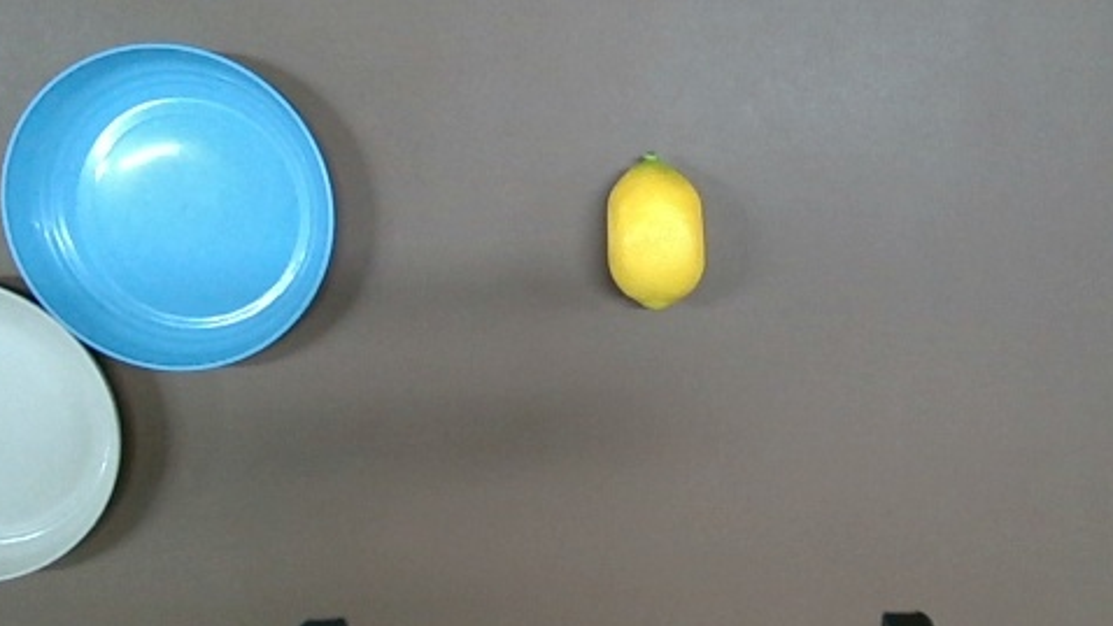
the blue plate how wide
Measure in m. Use a full sentence.
Answer: To fit around the blue plate, the fingers should spread 0.195 m.
the lemon, width
Measure in m. Use a full sentence.
Answer: To grasp the lemon, the gripper must open about 0.054 m.
Between the blue plate located at <168, 212> and the lemon located at <655, 212>, how far is it? Measure in m. Use a full sentence.
Answer: In the real scene, the lemon located at <655, 212> and the blue plate located at <168, 212> are separated by 0.304 m, point to point.
